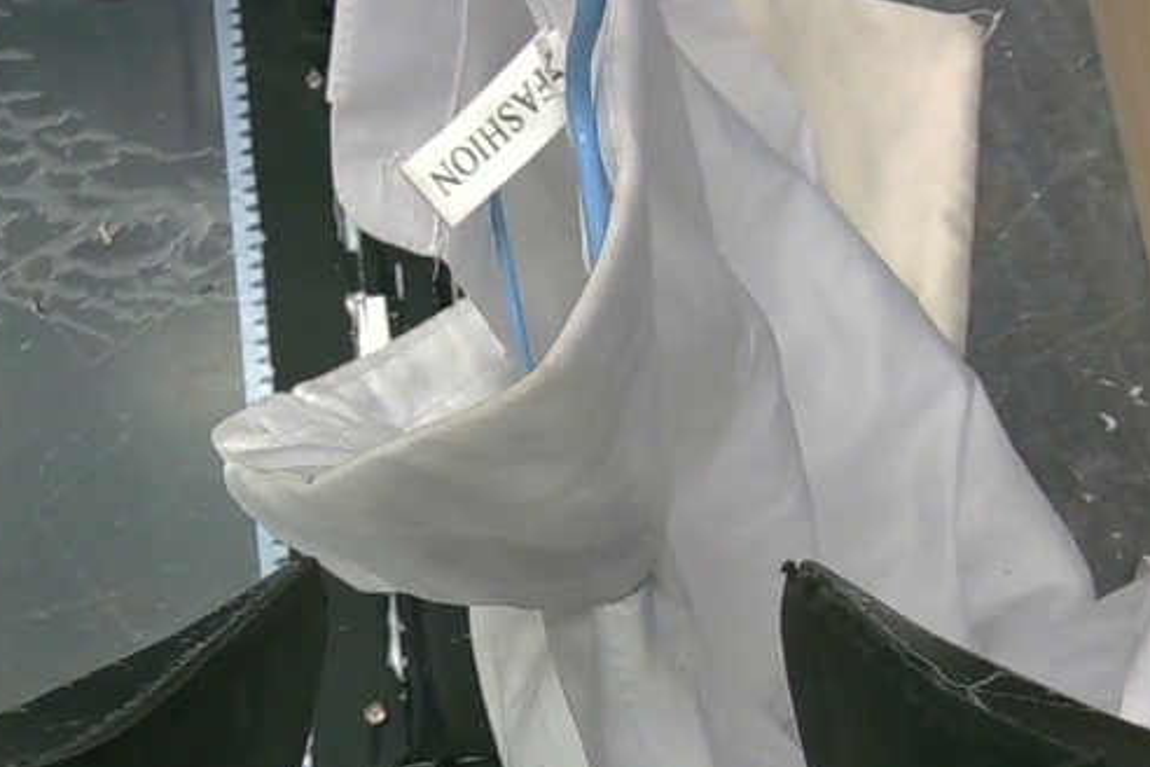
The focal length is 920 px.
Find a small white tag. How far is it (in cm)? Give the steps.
Pixel: (513, 115)
Edge pixels: (425, 200), (561, 72)
Size in the image = sqrt((561 - 425)**2 + (200 - 72)**2) = 187 px
Actual size ~ 3.5 cm
Depth = focal length * actual size / size in the image = 920 * 3.5 / 187 = 17.2 cm
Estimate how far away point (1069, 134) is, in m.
0.536
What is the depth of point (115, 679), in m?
0.095
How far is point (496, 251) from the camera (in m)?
0.190
